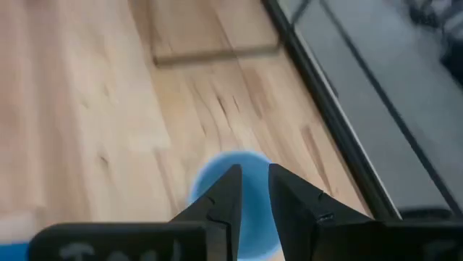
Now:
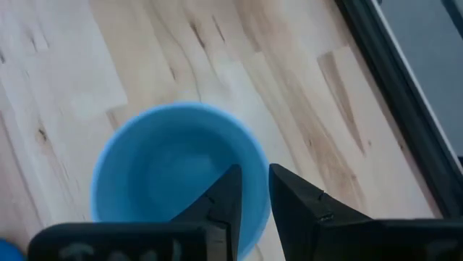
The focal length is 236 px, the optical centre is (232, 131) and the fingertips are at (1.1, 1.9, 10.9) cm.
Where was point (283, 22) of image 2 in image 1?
[277, 102]
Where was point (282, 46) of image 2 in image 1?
[277, 118]
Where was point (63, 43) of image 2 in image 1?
[128, 99]
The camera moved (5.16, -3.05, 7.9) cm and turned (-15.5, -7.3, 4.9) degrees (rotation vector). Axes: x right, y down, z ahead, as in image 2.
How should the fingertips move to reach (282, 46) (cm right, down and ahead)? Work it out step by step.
In image 1: (277, 118)
Lens distortion: small
Corrected for the turn = (277, 118) rotated by (15.5, 7.3, -4.9) degrees = (309, 44)
Parallax in x = 309 - 282 = 27 px
Pixels from centre = 309 - 232 = 77 px
Depth = (focal length * move right - pixels from centre * move ahead) / parallax = (236 * 5.16 - 77 * 7.9) / 27 = (1217.76 - 608.3) / 27 = 609.46 / 27 = 22.6 cm
Right of the camera = (x - centre x) * depth / focal length = (282 - 232) * 22.6 / 236 = 4.8 cm
Down from the camera = (y - centre y) * depth / focal length = (46 - 131) * 22.6 / 236 = -8.1 cm
Offset = (right, down, depth) - fingertips = (4.8, -8.1, 22.6) - (1.1, 1.9, 10.9) = (3.7, -10.0, 11.7) cm
Between the fingers? no
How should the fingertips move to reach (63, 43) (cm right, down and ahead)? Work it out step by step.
In image 1: (128, 99)
Lens distortion: small
Corrected for the turn = (128, 99) rotated by (15.5, 7.3, -4.9) degrees = (151, 41)
Parallax in x = 151 - 63 = 88 px
Pixels from centre = 151 - 232 = -81 px
Depth = (focal length * move right - pixels from centre * move ahead) / parallax = (236 * 5.16 - (-81) * 7.9) / 88 = (1217.76 - (-639.9)) / 88 = 1857.66 / 88 = 21.1 cm
Right of the camera ≈ -15.3 cm
Down from the camera ≈ -7.9 cm
Offset = (right, down, depth) - fingertips = (-15.3, -7.9, 21.1) - (1.1, 1.9, 10.9) = (-16.4, -9.8, 10.2) cm
Between the fingers? no
